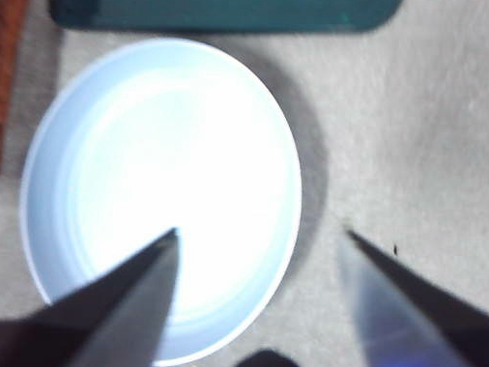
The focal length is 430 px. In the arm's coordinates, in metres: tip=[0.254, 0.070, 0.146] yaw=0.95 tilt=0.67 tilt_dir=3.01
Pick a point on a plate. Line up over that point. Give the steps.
Plate: pixel (167, 136)
Spot straight below the gripper: (342, 253)
Offset right in the picture ≈ -0.117 m
Offset up in the picture ≈ 0.076 m
Picture right, in the arm's axes = (cos(yaw), sin(yaw)) = (cos(0.95), sin(0.95)) = (0.582, 0.813)
Picture up, in the arm's axes = (-sin(yaw), cos(yaw)) = (-0.813, 0.582)
Move = offset right × picture right + offset up × picture up = -0.117 × (0.582, 0.813) + 0.076 × (-0.813, 0.582) = (-0.130, -0.051) m
Target = tip + move = (0.254, 0.070) + (-0.130, -0.051) = (0.124, 0.019) m
Length of the move = √((-0.130)² + (-0.051)²) = 0.140 m
Lined up before the move (within 0.02 m)? 0.140 ≥ 0.02, so no
